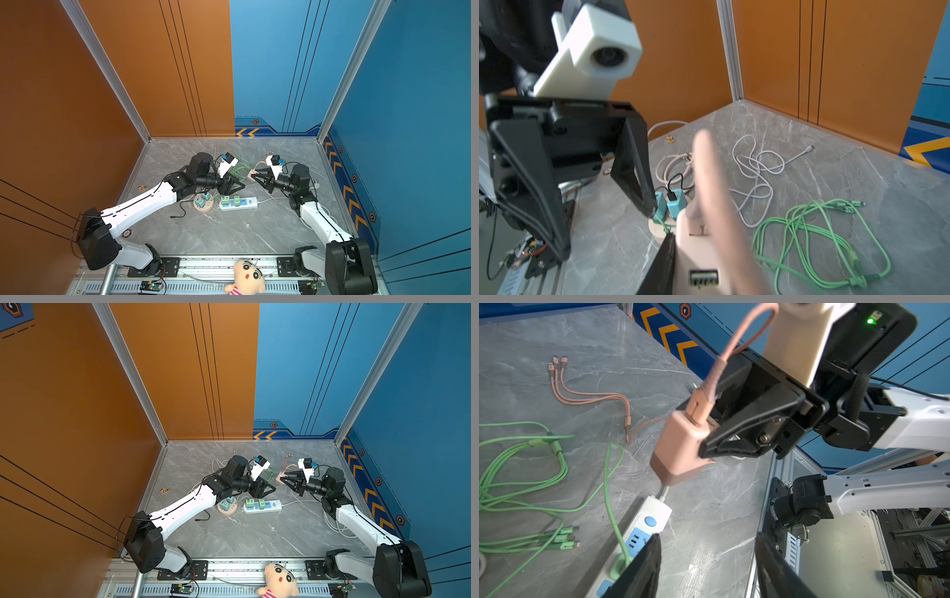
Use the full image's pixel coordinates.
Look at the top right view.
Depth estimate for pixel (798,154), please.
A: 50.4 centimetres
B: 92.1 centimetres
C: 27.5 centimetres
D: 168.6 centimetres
A
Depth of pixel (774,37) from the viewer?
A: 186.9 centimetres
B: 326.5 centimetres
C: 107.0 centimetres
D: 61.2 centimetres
D
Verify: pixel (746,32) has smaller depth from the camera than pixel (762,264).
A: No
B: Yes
A
